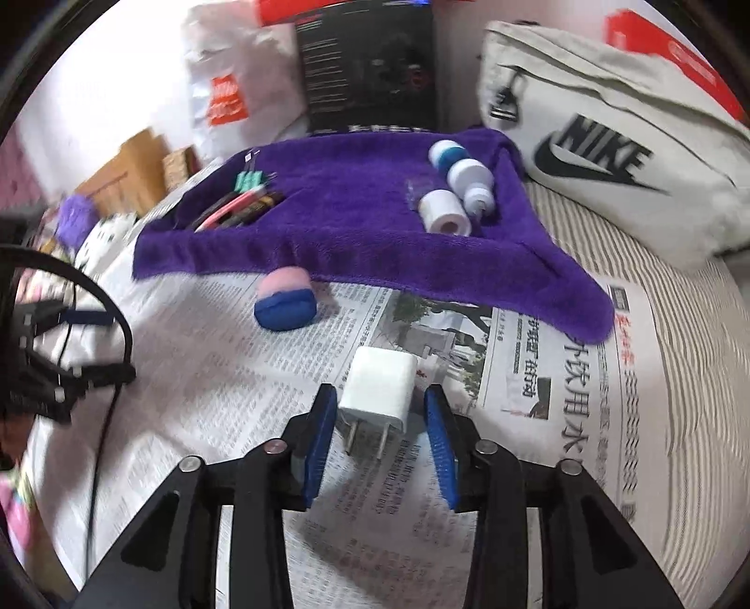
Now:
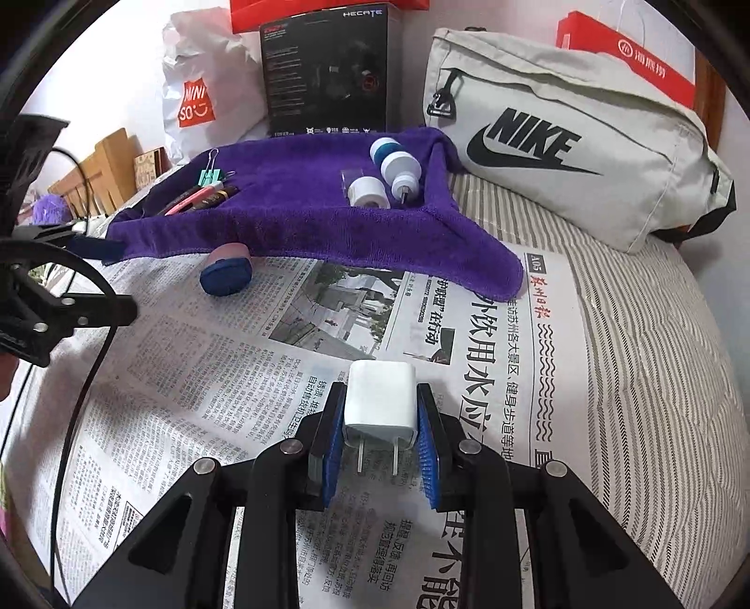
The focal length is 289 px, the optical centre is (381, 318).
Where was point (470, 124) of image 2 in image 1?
[536, 129]
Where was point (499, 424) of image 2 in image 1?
hidden
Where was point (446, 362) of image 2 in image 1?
[545, 417]
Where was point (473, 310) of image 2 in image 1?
[566, 355]
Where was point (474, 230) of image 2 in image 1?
[575, 269]
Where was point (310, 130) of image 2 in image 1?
[354, 128]
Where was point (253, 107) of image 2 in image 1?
[289, 103]
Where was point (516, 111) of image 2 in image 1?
[584, 118]
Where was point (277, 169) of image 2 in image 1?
[325, 172]
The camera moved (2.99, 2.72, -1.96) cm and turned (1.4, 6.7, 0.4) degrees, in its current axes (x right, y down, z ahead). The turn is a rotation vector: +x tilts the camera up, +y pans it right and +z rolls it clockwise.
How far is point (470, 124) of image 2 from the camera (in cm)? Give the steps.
In image 1: (536, 129)
Lens distortion: too large to triangulate
Depth by eye ~ 24.8 cm
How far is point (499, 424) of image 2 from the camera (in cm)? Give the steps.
In image 1: hidden, so can't triangulate
Depth by eye ~ 11.5 cm
